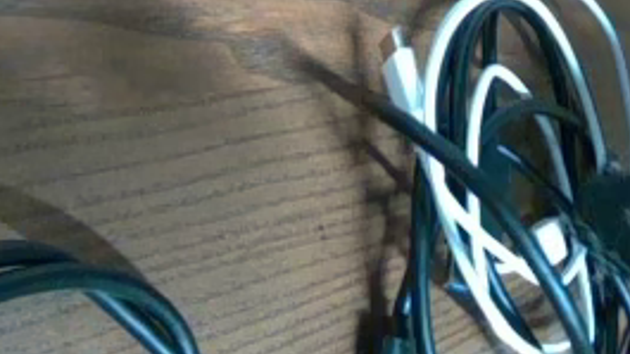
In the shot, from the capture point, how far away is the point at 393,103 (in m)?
0.20

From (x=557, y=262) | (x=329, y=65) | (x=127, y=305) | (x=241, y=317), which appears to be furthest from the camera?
(x=557, y=262)

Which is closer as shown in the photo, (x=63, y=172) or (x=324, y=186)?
(x=63, y=172)

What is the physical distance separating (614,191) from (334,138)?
0.250 ft

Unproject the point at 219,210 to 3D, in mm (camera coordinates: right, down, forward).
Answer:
(-20, 7, 171)

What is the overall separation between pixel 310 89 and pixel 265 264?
0.05 m

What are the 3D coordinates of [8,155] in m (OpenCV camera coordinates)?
(-0.055, -0.004, 0.145)

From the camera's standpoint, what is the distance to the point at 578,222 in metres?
0.21

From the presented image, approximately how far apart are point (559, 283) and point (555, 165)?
58 mm

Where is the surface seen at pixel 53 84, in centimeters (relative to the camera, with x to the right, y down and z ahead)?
(-4.9, -1.8, 15.1)

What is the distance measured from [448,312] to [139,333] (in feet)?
0.32

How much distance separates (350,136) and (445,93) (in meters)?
0.03

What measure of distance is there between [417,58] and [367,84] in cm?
2.2

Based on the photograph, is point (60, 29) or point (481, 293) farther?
point (481, 293)

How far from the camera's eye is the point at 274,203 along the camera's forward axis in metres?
0.18

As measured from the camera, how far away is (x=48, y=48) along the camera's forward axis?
0.498ft

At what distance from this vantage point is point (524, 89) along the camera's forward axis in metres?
0.24

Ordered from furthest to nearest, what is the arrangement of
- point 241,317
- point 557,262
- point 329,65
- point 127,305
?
1. point 557,262
2. point 329,65
3. point 241,317
4. point 127,305

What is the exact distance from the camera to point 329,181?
19.3cm

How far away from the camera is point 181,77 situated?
0.556 ft

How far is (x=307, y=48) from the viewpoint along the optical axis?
0.19 metres

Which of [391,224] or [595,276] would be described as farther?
[595,276]

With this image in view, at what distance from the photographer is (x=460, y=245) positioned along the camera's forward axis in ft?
0.66
